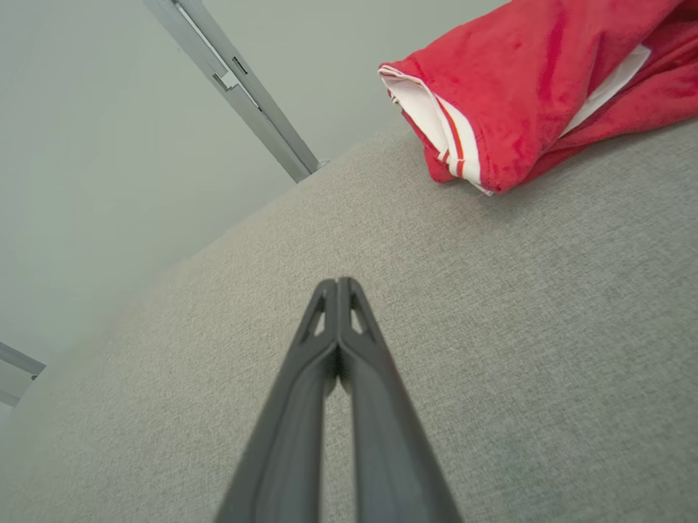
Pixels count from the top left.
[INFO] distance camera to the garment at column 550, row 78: 0.207 meters
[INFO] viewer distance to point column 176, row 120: 0.658 meters
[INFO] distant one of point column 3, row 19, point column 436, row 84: point column 3, row 19
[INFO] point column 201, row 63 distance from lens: 0.611 meters
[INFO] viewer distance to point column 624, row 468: 0.131 meters
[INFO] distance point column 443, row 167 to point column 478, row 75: 0.066 meters
